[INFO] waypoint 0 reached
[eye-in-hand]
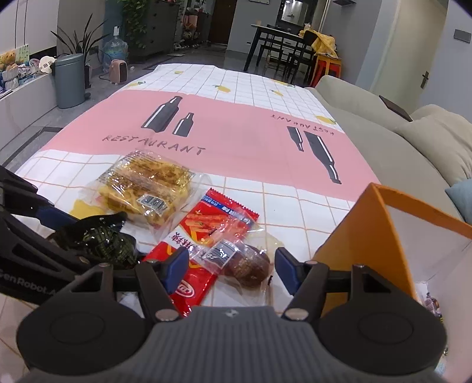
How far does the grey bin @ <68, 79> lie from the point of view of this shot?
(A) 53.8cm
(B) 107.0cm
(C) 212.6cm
(B)
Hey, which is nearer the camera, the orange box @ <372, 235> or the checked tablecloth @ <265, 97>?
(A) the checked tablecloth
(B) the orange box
(B)
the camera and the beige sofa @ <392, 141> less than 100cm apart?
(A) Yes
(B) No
(A)
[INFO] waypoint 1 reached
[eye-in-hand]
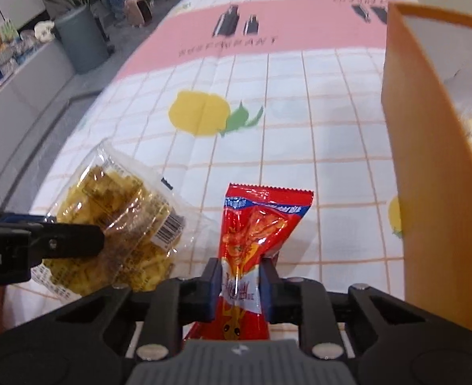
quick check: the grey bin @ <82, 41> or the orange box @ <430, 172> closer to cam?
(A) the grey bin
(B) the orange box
(B)
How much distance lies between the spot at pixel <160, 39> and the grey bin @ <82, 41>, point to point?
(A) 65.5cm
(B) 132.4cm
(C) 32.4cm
(B)
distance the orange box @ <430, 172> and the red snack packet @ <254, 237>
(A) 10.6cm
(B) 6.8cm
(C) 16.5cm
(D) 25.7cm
(A)
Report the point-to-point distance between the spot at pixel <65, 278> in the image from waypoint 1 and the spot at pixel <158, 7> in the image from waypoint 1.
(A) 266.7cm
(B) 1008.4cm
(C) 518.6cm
(A)
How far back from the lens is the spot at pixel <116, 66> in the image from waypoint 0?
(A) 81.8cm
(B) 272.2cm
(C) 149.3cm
(C)
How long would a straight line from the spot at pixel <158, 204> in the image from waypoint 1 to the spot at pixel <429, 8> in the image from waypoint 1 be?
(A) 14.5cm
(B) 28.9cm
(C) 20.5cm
(B)
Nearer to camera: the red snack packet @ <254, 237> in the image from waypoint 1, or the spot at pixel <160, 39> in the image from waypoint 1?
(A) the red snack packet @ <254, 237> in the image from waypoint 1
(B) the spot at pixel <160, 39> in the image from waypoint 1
(A)
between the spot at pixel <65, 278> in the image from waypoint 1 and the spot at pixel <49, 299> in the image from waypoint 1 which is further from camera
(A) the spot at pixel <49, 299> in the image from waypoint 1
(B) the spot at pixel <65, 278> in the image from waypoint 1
(A)
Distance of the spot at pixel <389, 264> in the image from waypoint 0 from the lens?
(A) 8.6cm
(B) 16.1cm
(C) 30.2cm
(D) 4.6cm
(A)
